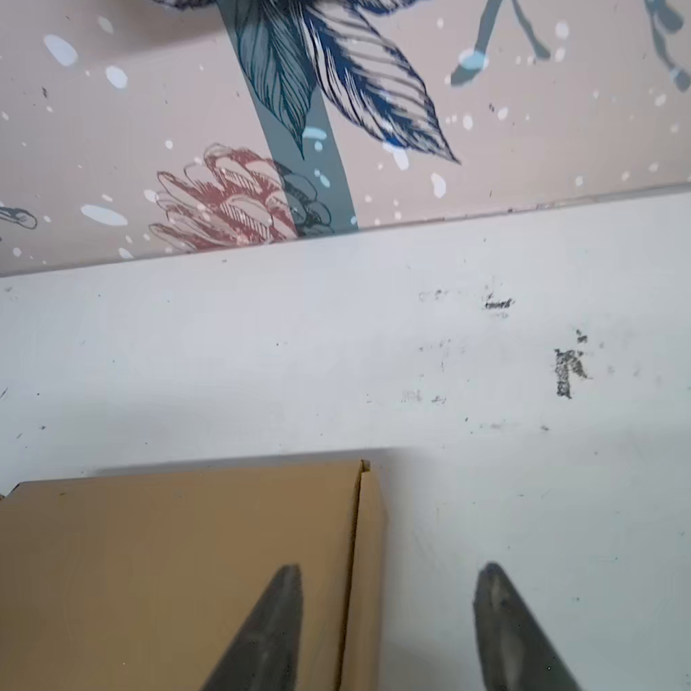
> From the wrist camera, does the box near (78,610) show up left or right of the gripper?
left
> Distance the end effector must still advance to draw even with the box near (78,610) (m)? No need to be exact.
0.09
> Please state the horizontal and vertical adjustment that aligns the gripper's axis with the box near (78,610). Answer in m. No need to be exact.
0.16 left, 0.14 down
